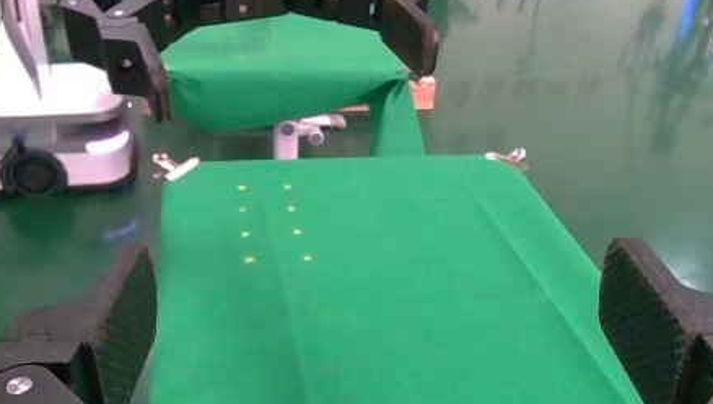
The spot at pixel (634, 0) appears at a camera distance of 381.4 cm.
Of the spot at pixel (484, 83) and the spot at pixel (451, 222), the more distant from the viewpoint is the spot at pixel (484, 83).
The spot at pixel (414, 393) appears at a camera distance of 69.3 cm.
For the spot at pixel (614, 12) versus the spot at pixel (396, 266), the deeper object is the spot at pixel (614, 12).
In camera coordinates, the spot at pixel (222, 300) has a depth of 80.6 cm.
